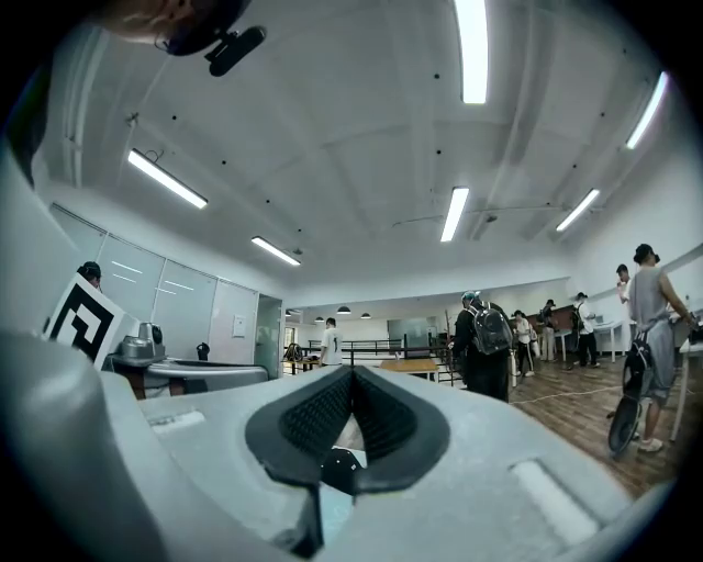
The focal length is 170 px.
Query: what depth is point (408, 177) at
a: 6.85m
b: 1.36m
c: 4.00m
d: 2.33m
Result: d
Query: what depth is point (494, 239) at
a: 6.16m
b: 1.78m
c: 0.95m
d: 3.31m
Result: d
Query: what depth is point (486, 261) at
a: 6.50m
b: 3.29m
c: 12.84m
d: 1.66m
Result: b
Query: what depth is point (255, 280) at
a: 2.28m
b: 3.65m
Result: b
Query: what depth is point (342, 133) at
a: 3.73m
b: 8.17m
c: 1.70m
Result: c
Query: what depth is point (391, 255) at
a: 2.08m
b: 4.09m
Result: b
